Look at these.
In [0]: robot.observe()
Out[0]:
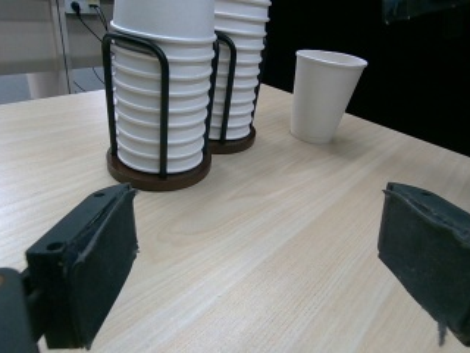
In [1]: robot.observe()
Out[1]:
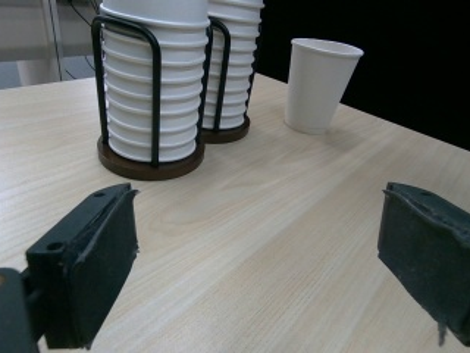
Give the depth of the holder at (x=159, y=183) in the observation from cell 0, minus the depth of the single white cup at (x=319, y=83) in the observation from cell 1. -9.5 cm.
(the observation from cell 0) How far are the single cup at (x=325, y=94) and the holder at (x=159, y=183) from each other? Approx. 23.1 cm.
